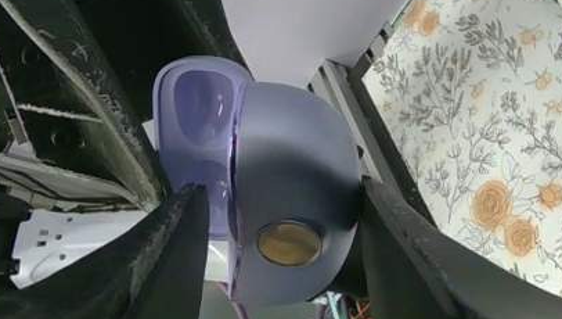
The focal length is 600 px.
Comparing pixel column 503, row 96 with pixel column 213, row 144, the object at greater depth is pixel column 503, row 96.
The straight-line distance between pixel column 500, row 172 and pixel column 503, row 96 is 6.7 centimeters.
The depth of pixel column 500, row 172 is 48.1 centimeters.
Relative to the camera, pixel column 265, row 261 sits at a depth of 14.6 centimeters.
